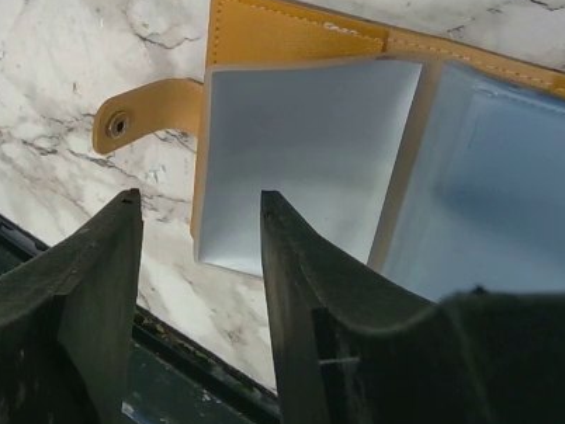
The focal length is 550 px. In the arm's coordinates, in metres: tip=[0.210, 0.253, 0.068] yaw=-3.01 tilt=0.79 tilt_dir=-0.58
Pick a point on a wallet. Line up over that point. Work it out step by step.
Wallet: at (458, 166)
Going straight down, the gripper lands at: (248, 172)
Offset right in the image ~ 0.054 m
Offset up in the image ~ 0.008 m
Image right, in the arm's axes = (cos(yaw), sin(yaw)) = (cos(-3.01), sin(-3.01)) = (-0.991, -0.131)
Image up, in the arm's axes = (-sin(yaw), cos(yaw)) = (0.131, -0.991)
Move = offset right * image right + offset up * image up = 0.054 * (-0.991, -0.131) + 0.008 * (0.131, -0.991) = (-0.052, -0.015) m
Goal = tip + move = (0.210, 0.253) + (-0.052, -0.015) = (0.158, 0.238) m
Distance to move = sqrt((-0.052)**2 + (-0.015)**2) = 0.054 m
Lined up before the move (within 0.02 m)? 0.054 >= 0.02, so no
